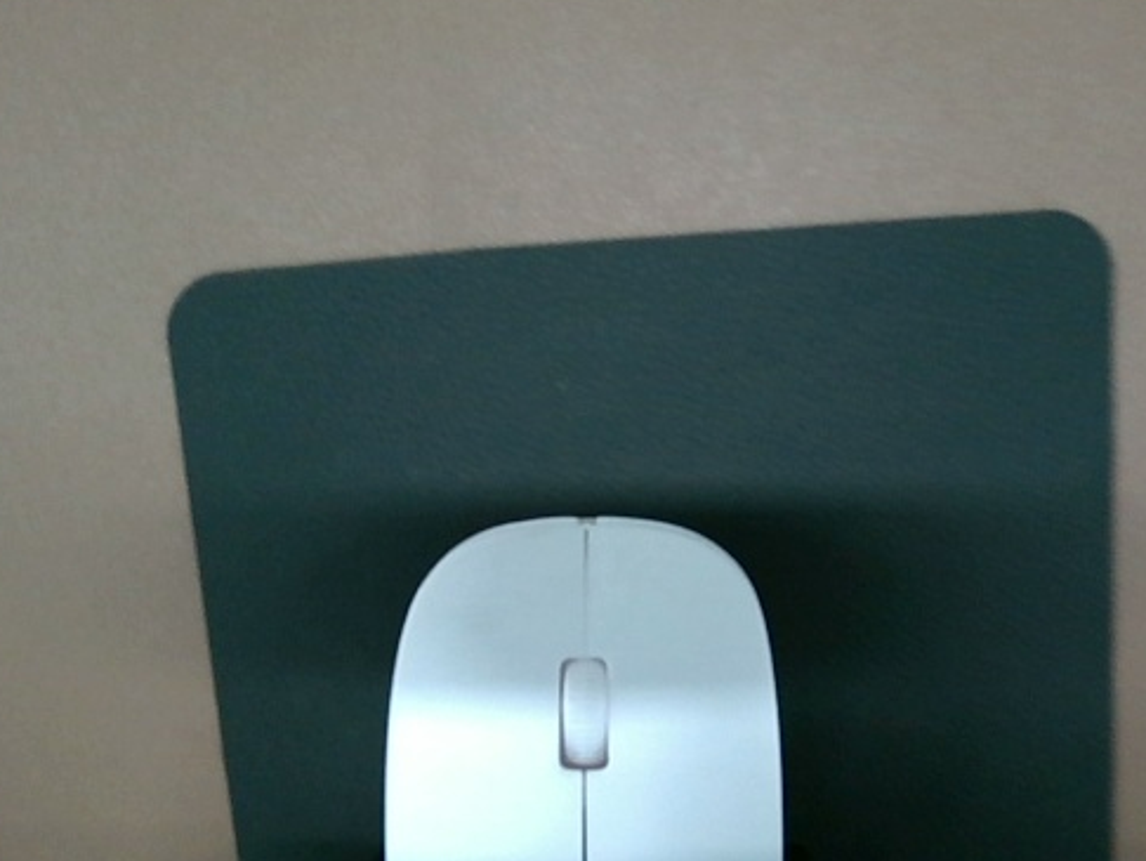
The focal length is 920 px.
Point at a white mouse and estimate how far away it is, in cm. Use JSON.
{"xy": [583, 720], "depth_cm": 13.3}
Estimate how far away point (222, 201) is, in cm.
15.7
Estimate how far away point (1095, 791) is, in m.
0.168
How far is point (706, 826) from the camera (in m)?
0.133
